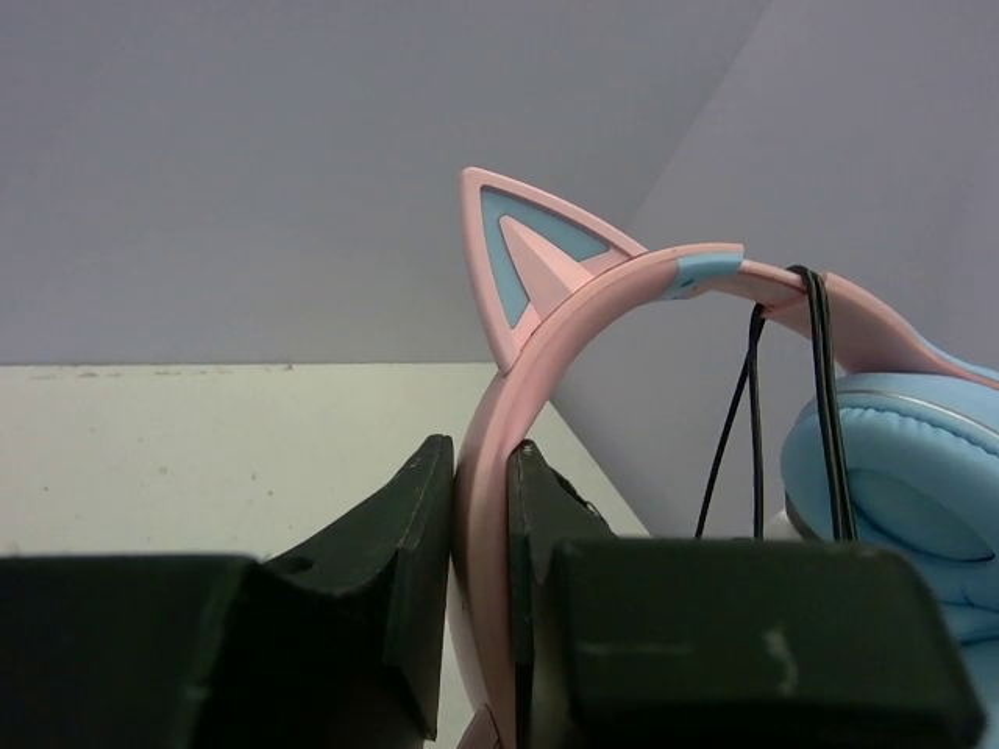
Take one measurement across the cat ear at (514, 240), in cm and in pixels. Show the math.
Actual size ≈ 3.9 cm
Endpoints: (462, 179), (564, 299)
Apparent size = √((564 − 462)² + (299 − 179)²) = 157 px
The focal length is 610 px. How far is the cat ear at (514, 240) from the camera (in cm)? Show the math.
Depth = focal length × actual size ÷ apparent size = 610 × 3.9 ÷ 157 = 15.2 cm
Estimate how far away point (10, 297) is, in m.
0.58
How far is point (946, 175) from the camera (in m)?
0.69
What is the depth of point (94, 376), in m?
0.66
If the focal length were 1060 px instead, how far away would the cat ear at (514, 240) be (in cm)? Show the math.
Depth = focal length × actual size ÷ apparent size = 1060 × 3.9 ÷ 157 = 26.3 cm
